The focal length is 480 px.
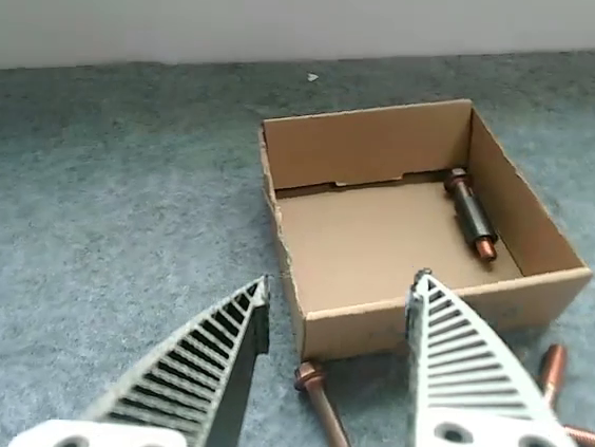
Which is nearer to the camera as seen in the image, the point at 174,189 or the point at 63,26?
the point at 174,189

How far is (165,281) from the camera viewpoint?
0.296m

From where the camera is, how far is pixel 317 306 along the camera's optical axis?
0.283 metres

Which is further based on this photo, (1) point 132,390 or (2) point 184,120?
(2) point 184,120

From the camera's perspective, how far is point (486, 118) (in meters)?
0.405

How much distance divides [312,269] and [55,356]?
0.506 feet

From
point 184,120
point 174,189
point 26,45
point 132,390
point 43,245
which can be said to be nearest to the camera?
point 132,390

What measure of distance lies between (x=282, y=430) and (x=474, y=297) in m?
0.116

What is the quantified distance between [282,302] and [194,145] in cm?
16.1

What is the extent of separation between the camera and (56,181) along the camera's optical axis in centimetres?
35.2

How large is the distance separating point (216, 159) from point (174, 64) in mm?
143

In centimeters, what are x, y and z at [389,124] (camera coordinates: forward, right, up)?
(32.7, 6.3, 6.8)

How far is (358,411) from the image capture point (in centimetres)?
24.6

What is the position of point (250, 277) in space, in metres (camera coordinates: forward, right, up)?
(0.299, -0.029, -0.034)

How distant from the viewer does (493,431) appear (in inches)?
3.08

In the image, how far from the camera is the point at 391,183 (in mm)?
350

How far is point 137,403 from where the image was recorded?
8.8cm

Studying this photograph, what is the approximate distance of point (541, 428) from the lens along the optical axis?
7.8cm

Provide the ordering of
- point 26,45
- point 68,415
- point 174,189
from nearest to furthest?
point 68,415
point 174,189
point 26,45

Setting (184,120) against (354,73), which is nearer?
(184,120)

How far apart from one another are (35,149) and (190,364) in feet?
1.125

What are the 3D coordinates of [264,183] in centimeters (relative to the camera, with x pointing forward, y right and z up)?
(32.4, -2.3, 2.7)

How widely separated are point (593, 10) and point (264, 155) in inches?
14.94
